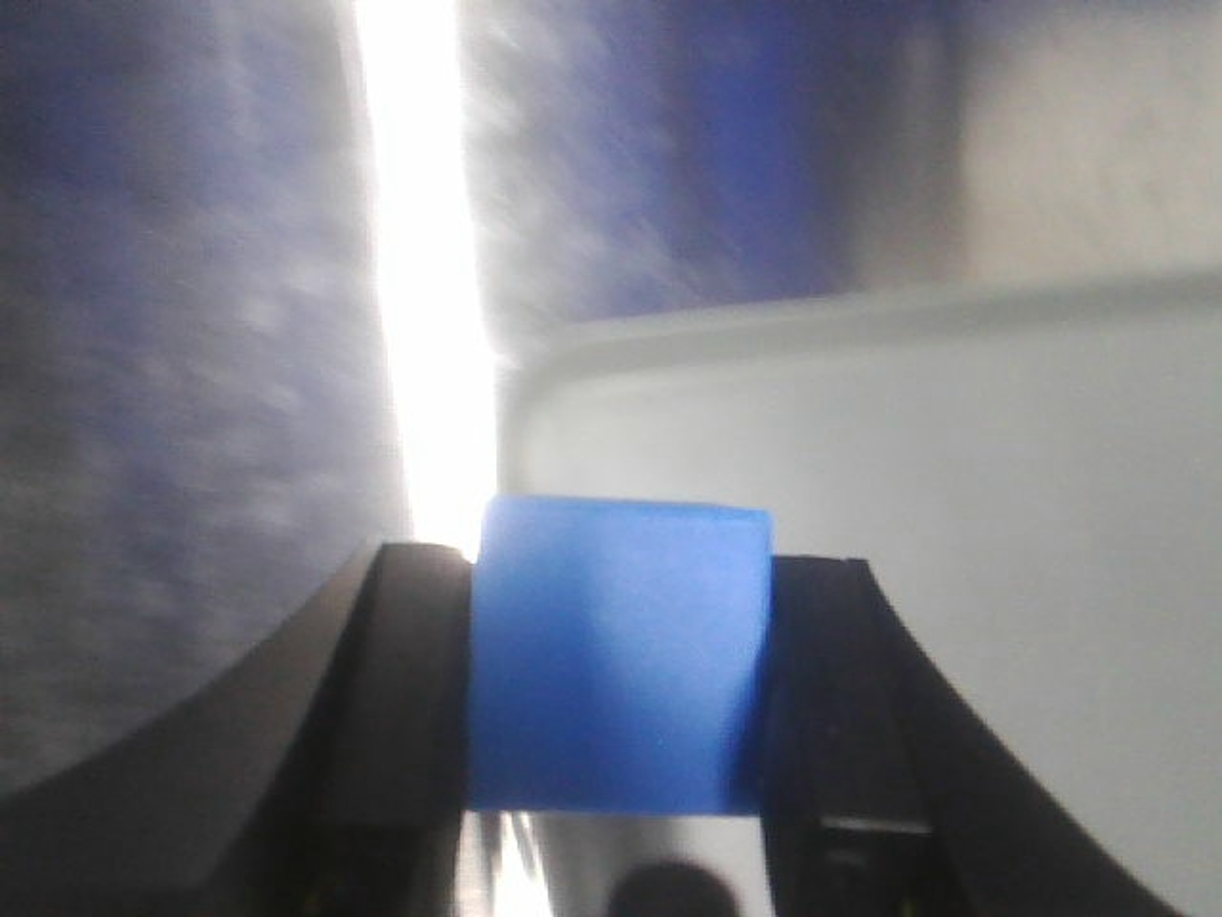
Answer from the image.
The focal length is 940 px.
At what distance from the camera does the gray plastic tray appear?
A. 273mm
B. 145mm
A

